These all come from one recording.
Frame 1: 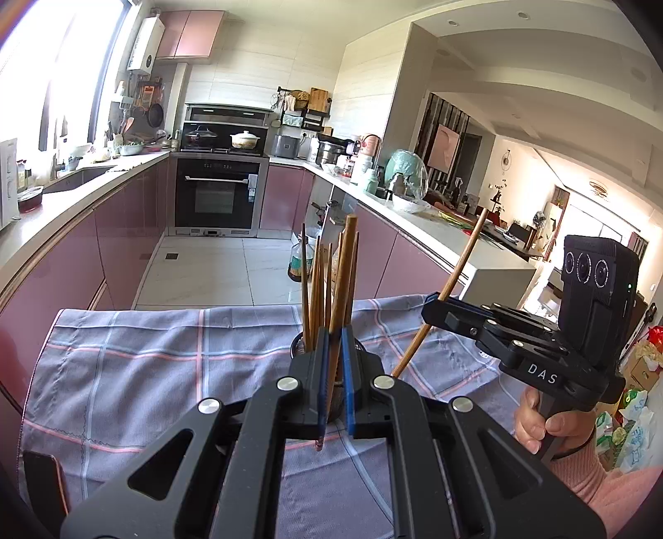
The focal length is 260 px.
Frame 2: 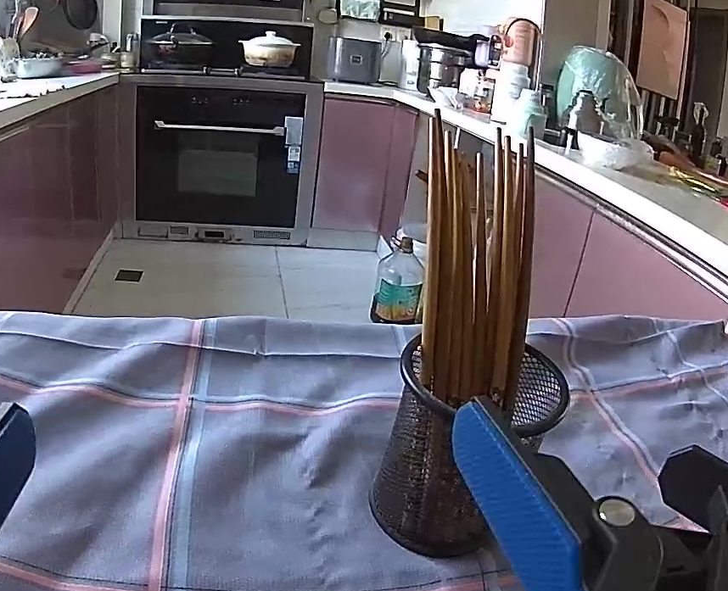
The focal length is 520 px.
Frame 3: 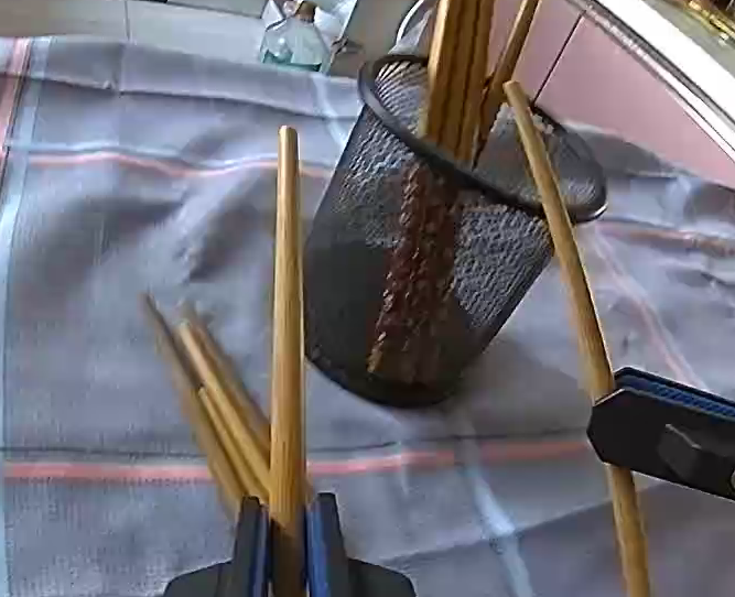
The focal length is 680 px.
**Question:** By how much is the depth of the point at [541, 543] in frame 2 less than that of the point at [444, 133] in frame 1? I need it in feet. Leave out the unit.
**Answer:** 9.7

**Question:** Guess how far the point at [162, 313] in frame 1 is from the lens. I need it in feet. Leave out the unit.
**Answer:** 1.1

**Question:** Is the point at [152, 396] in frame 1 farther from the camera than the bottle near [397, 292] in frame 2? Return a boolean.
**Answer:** false

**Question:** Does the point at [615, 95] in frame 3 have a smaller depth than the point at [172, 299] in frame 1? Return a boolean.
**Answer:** true

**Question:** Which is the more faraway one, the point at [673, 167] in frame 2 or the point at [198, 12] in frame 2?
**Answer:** point at [198, 12] in frame 2

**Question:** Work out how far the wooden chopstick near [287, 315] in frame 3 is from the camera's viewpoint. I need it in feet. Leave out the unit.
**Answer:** 0.5

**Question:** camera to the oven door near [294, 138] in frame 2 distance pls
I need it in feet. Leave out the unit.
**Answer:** 7.1

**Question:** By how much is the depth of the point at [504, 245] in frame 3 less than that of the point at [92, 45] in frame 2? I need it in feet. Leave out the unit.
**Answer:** 6.1

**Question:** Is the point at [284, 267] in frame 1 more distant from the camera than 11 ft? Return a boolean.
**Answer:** false

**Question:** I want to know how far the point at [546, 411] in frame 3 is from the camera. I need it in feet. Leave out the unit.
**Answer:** 0.9

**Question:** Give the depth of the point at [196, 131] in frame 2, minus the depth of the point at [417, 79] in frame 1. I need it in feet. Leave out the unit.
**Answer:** 2.2

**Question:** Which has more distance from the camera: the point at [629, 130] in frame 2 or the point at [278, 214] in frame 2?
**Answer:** point at [278, 214] in frame 2

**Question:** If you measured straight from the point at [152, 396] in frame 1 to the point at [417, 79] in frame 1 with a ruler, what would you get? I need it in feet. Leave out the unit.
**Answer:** 6.9

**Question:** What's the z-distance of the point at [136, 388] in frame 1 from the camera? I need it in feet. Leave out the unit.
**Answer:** 0.7

